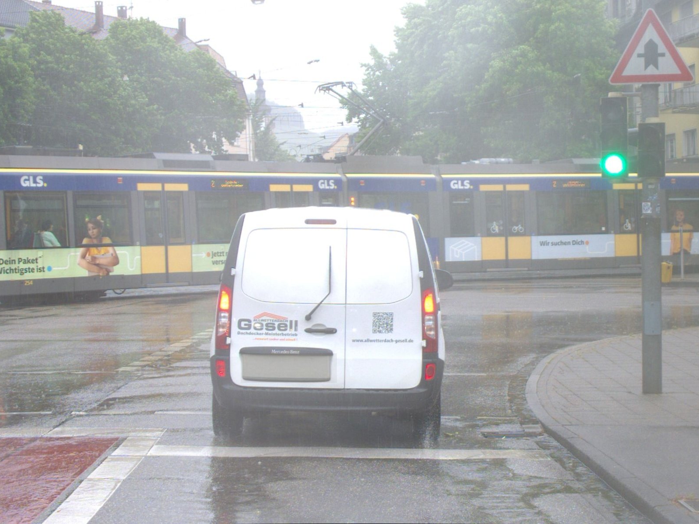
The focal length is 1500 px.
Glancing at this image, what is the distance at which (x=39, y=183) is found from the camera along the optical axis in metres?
32.6

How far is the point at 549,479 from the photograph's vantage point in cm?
991

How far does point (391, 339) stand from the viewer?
10.7 m

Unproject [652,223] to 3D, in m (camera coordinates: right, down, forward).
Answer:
(8.84, -1.11, 43.77)

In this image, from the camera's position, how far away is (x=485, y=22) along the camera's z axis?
6320 centimetres

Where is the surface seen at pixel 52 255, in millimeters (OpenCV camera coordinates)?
(-6504, -149, 32813)

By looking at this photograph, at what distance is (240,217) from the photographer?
35.4ft

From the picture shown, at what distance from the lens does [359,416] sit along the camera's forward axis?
1063 cm

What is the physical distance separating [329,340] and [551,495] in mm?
1897

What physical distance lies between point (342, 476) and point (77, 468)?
1.75m

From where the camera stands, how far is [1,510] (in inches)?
326

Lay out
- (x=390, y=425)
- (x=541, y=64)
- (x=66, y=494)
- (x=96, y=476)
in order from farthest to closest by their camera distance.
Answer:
(x=541, y=64), (x=390, y=425), (x=96, y=476), (x=66, y=494)

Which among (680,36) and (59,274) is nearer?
(680,36)

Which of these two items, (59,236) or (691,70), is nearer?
(691,70)

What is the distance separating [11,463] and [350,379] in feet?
7.94

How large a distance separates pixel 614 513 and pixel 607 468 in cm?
134

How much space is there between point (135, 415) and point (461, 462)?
343 centimetres

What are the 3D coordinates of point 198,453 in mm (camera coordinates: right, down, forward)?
(-1086, 1366, 10749)

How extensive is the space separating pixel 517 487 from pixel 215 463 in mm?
2267

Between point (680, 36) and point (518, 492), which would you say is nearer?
point (518, 492)

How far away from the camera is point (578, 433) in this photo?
1180 centimetres

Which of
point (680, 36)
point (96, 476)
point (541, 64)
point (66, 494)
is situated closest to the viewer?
point (66, 494)

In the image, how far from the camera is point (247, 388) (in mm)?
10723
